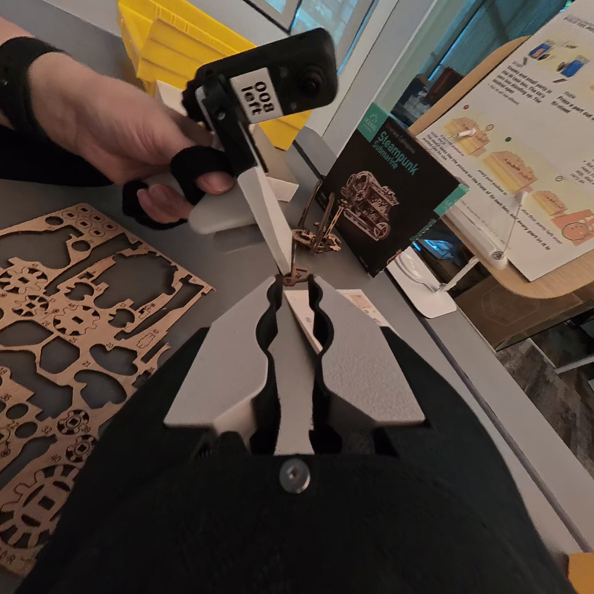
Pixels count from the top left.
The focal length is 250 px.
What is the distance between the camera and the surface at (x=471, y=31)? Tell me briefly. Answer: Around 317.6 cm.
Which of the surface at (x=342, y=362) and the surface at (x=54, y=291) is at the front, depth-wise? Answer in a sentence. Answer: The surface at (x=342, y=362) is closer to the camera.
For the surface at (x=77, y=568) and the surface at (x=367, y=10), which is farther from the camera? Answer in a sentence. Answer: The surface at (x=367, y=10) lies farther out.
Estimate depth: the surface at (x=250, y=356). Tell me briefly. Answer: 8.2 cm from the camera.
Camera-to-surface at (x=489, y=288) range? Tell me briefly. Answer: Around 232.0 cm.
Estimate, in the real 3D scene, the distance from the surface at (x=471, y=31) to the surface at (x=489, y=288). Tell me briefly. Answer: Around 336.7 cm, point to point.
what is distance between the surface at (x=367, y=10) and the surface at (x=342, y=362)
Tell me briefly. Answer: About 381.7 cm, straight-line.
